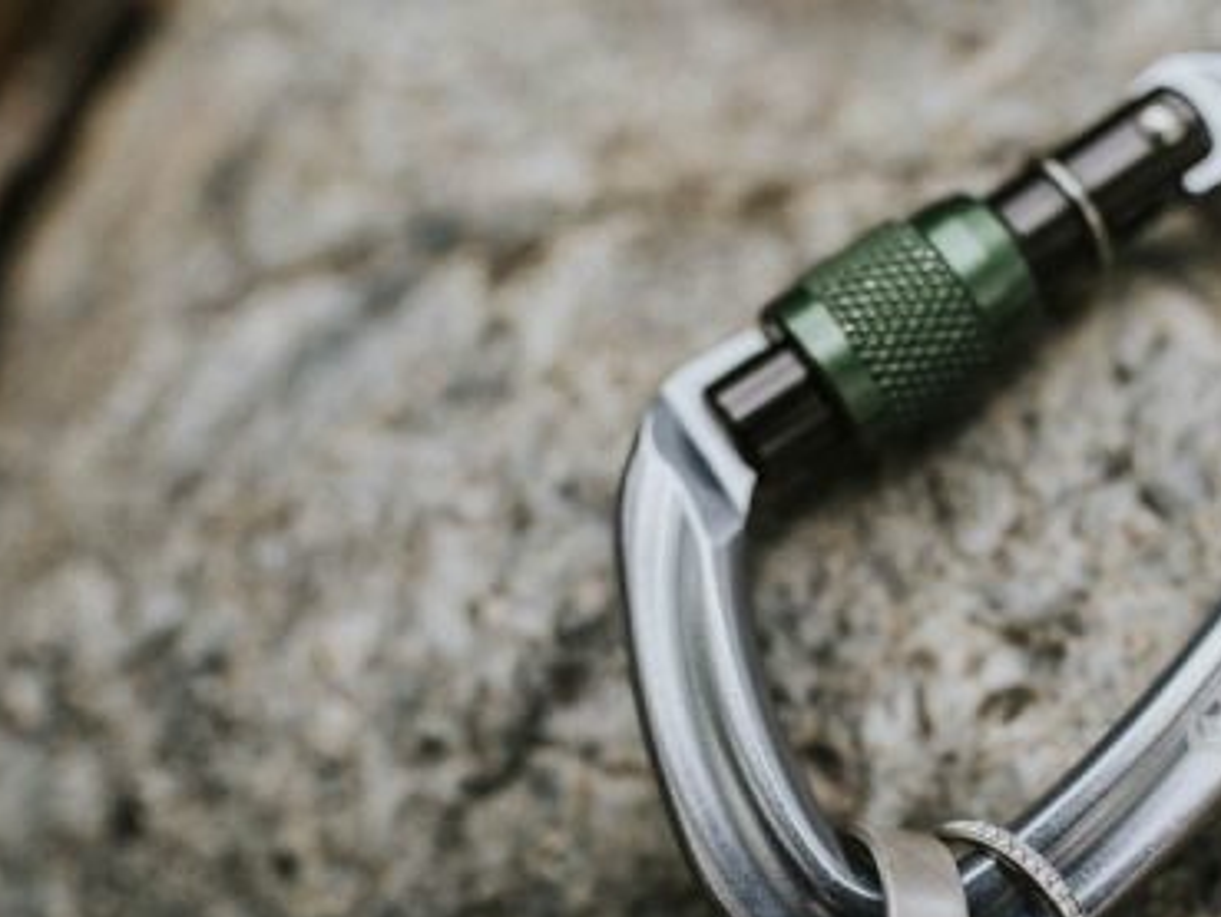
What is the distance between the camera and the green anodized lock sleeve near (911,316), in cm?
23.6
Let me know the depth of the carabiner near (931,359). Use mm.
238
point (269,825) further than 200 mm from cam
yes
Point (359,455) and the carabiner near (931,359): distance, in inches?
2.4
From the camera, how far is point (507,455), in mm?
257
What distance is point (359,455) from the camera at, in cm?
26.3
